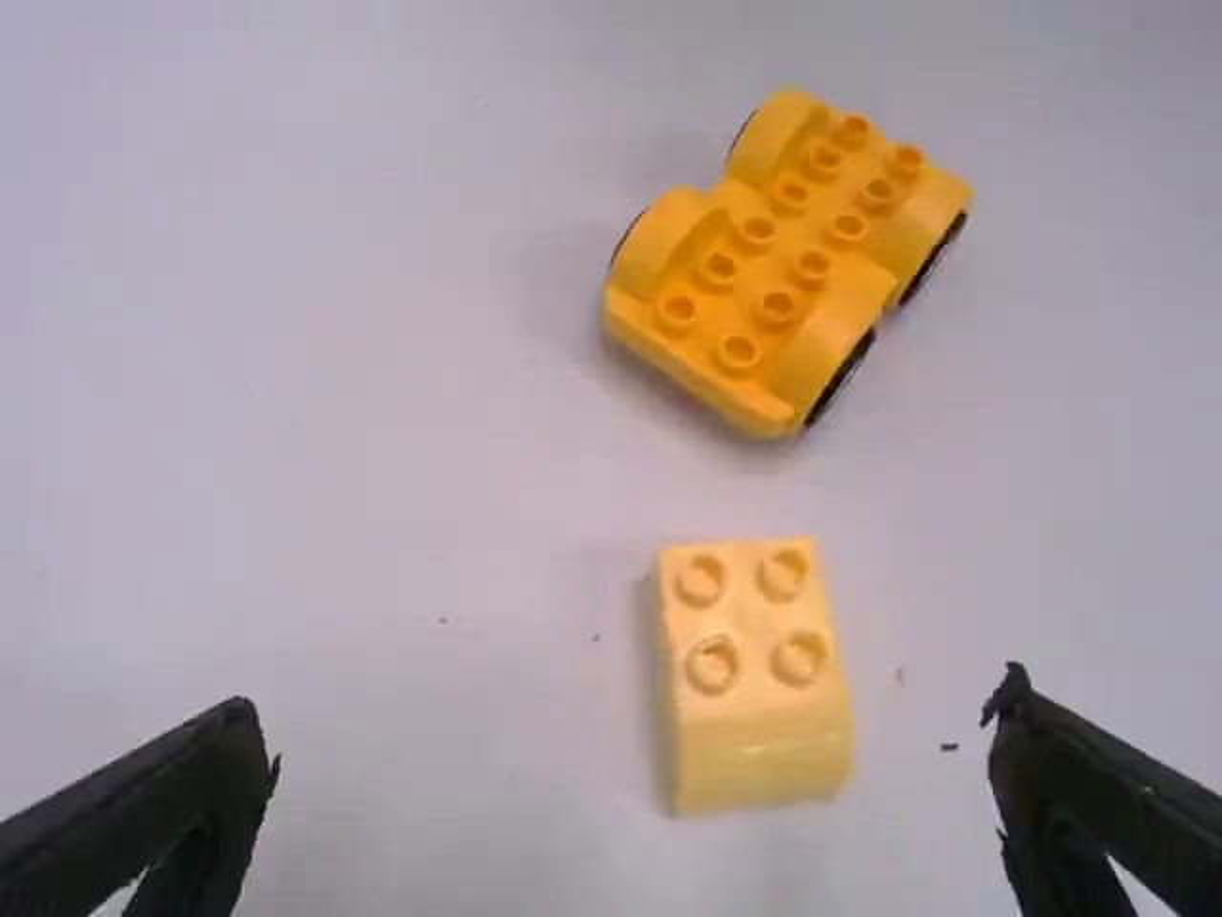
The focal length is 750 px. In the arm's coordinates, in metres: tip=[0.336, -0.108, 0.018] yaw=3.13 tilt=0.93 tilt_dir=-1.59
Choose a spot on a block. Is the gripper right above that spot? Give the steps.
Block: at (757, 721)
Spot straight below the gripper: (627, 775)
Offset right in the picture ≈ 0.023 m
Offset up in the picture ≈ 0.007 m
Picture right, in the arm's axes = (cos(yaw), sin(yaw)) = (cos(3.13), sin(3.13)) = (-1.000, 0.012)
Picture up, in the arm's axes = (-sin(yaw), cos(yaw)) = (-0.012, -1.000)
Move = offset right * picture right + offset up * picture up = 0.023 * (-1.000, 0.012) + 0.007 * (-0.012, -1.000) = (-0.023, -0.007) m
Target = tip + move = (0.336, -0.108) + (-0.023, -0.007) = (0.313, -0.115) m
Distance to move = sqrt((-0.023)^2 + (-0.007)^2) = 0.024 m
Lined up (within 0.02 m)? 0.024 >= 0.02, so no
